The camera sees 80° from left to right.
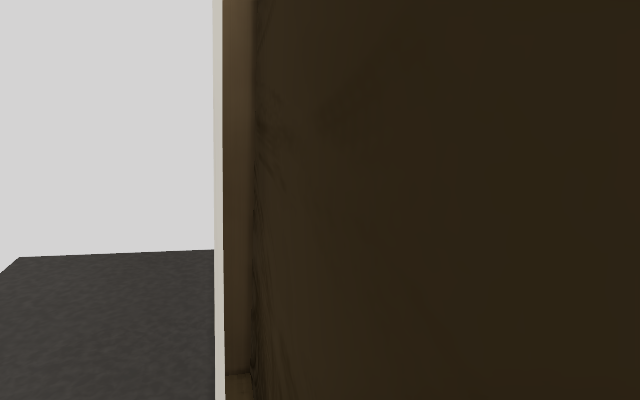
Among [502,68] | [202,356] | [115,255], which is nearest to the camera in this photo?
[502,68]

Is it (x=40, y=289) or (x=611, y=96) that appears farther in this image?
(x=40, y=289)

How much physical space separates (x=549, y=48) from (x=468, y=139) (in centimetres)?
6.9

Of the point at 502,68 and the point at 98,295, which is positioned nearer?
the point at 502,68

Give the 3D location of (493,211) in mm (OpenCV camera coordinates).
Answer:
(98, 7, 218)

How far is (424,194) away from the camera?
29.0 centimetres

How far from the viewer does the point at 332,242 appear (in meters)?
0.52

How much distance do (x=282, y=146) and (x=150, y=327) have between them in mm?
1621

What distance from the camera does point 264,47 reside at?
1.18 meters

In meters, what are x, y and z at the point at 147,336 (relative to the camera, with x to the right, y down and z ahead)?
(-0.880, 0.696, 1.964)

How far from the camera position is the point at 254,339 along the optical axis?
1539 mm

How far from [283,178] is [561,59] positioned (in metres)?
0.72

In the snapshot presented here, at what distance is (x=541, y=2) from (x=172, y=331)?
217.8 cm

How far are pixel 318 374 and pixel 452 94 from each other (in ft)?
1.59

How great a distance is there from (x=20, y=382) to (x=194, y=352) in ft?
2.28

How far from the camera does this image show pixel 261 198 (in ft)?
4.20

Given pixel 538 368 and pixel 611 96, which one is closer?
pixel 611 96

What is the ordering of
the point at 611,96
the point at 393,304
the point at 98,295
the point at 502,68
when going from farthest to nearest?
the point at 98,295 → the point at 393,304 → the point at 502,68 → the point at 611,96

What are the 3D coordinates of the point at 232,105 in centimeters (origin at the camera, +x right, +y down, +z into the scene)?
(-32.1, -34.7, 141.4)

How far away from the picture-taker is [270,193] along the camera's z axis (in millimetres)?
1076

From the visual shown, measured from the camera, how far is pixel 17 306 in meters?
2.15

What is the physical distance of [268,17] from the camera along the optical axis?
108.9cm

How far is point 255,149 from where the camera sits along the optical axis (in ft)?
4.76
